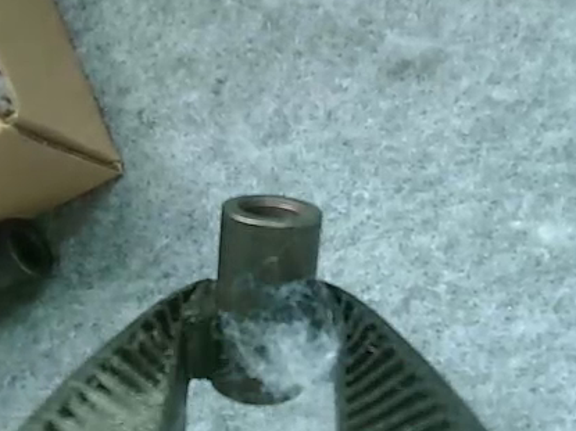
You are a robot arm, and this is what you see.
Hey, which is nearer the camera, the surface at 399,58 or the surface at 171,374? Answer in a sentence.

Of the surface at 399,58 and the surface at 171,374, the one in front from the camera's view is the surface at 171,374.

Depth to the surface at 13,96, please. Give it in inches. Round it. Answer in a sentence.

The surface at 13,96 lies at roughly 5 inches from the camera.

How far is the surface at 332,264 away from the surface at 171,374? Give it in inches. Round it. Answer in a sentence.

The estimated distance from the surface at 171,374 to the surface at 332,264 is 3 inches.

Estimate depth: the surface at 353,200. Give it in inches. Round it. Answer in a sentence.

The z-distance from the camera to the surface at 353,200 is 6 inches.

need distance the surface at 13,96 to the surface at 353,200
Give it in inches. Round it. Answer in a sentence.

From the surface at 13,96 to the surface at 353,200 it is 3 inches.

